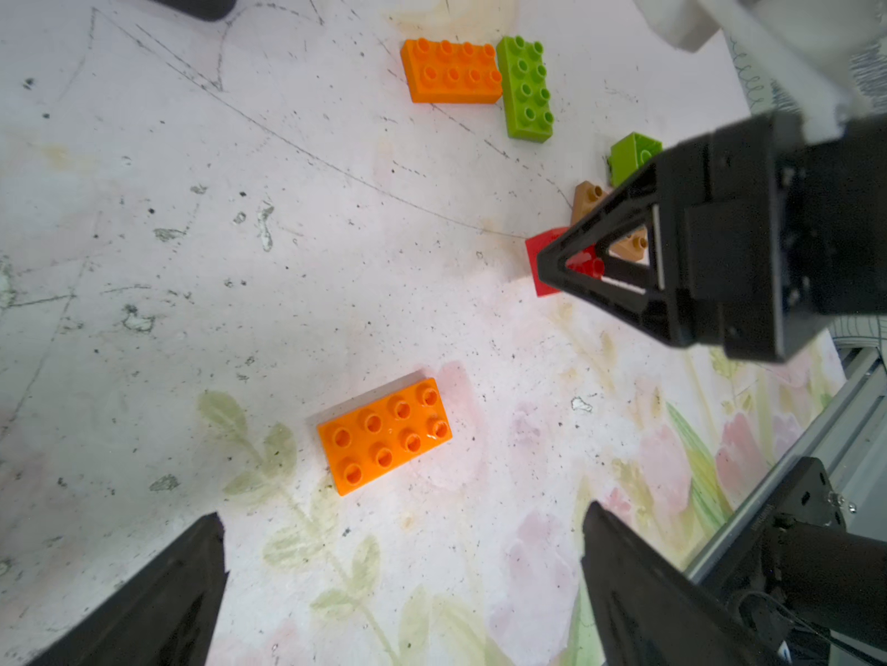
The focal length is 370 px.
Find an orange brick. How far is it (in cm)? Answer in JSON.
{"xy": [386, 433], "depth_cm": 18.1}
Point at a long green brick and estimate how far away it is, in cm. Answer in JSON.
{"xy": [526, 95], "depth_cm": 24.4}
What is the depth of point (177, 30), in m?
0.179
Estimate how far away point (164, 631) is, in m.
0.074
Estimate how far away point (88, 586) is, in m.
0.140
